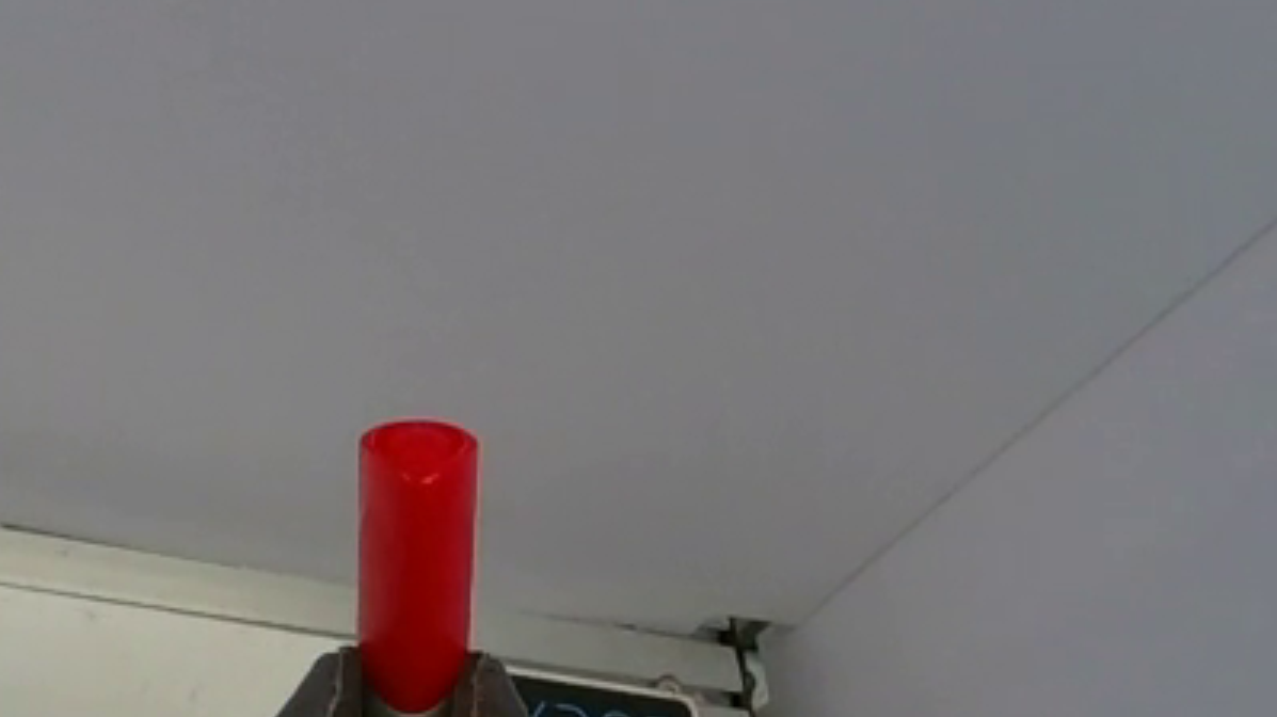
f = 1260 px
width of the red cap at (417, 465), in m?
0.012 meters wide.

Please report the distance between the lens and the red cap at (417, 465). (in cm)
12.8 centimeters, roughly.

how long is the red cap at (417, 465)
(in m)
I make the red cap at (417, 465) about 0.032 meters.

